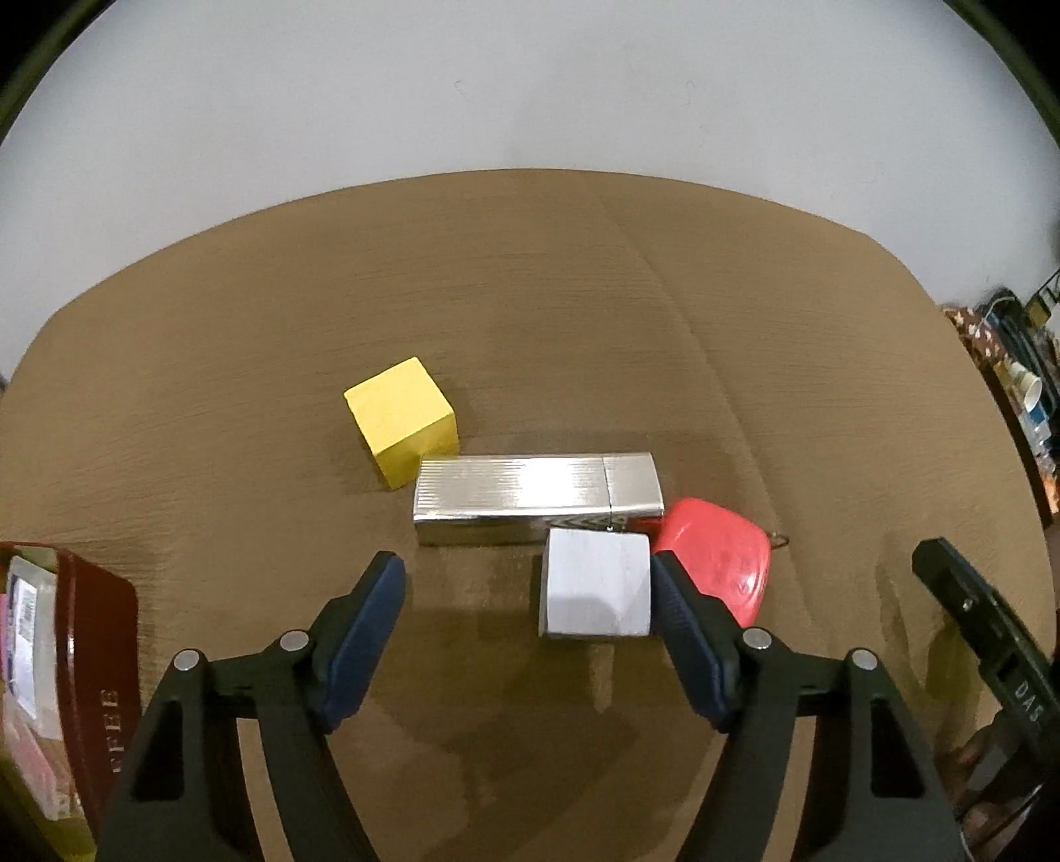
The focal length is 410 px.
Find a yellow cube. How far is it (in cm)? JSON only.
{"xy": [403, 414], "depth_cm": 13.0}
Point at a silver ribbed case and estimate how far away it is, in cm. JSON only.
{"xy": [469, 498], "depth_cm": 12.5}
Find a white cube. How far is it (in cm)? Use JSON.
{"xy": [594, 575], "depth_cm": 10.8}
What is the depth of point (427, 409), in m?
0.132
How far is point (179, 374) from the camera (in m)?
0.172
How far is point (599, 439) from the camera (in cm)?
16.4
